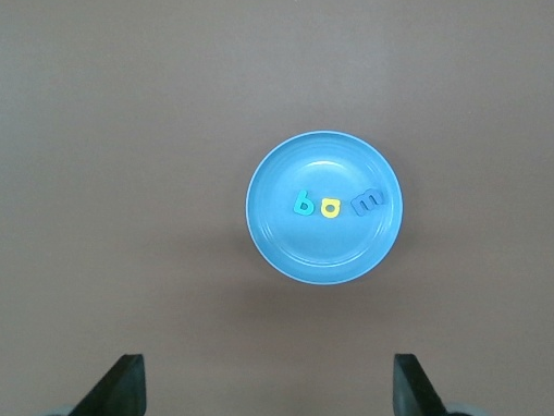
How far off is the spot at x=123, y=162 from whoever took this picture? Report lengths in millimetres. The depth is 568 mm.
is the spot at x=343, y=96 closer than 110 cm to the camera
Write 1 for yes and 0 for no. 1
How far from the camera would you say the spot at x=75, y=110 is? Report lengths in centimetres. The camera is 56.3 cm from the spot at x=75, y=110.
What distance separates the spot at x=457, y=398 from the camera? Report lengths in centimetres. About 57.8 cm.
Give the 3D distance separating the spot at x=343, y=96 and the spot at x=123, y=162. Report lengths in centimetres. My estimate is 30.1 cm.
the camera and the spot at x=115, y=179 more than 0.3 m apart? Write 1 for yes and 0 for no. 1
